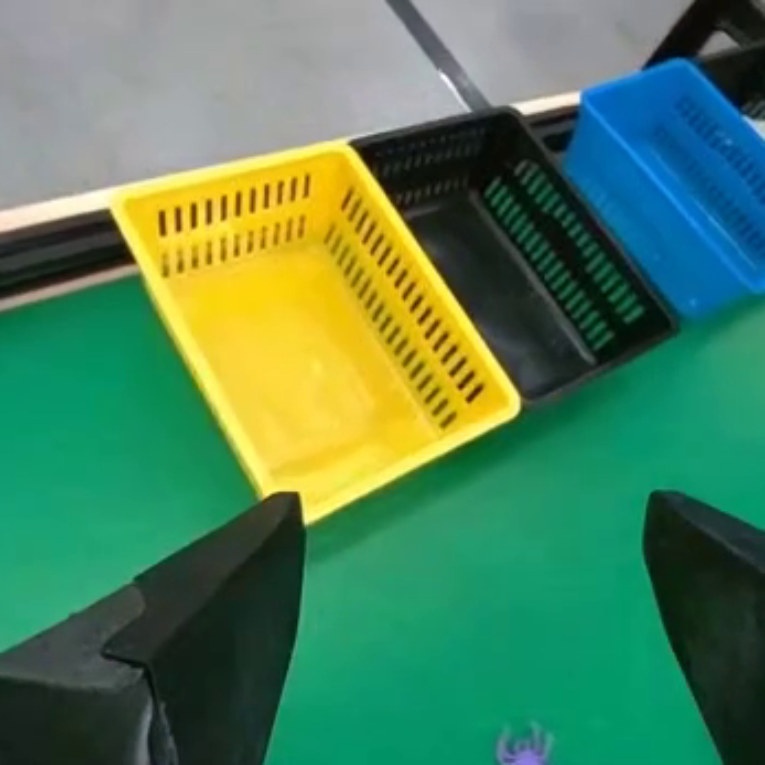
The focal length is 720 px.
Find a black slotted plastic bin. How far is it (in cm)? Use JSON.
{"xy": [563, 305], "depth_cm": 39.6}
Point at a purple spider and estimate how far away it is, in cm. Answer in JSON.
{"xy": [523, 759], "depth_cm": 28.5}
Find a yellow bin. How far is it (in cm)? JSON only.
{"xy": [347, 371], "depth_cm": 33.7}
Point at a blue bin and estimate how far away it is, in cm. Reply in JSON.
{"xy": [675, 219], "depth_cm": 40.1}
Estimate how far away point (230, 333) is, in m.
0.33
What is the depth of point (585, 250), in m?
0.38
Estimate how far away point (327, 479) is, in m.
0.31
